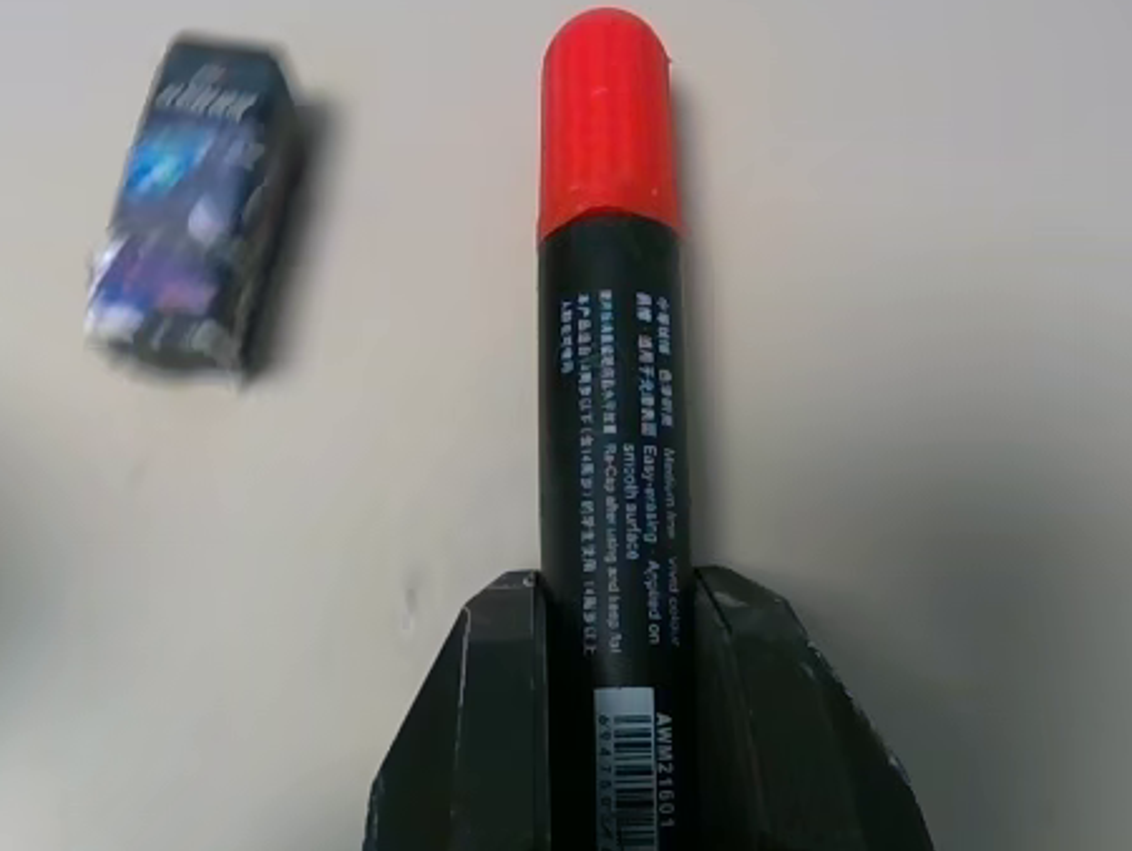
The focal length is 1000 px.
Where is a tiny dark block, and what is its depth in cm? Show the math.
Position in the image: (199, 205)
Opposite edges: (158, 365), (235, 45)
Apparent size = sqrt((235 - 158)^2 + (365 - 45)^2) = 329 px
Actual size ≈ 4.5 cm
Depth = focal length * actual size / apparent size = 1000 * 4.5 / 329 = 13.7 cm
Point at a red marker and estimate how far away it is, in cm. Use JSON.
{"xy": [607, 399], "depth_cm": 11.6}
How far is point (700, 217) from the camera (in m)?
0.143
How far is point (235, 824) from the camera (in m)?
0.122
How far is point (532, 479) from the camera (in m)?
0.134
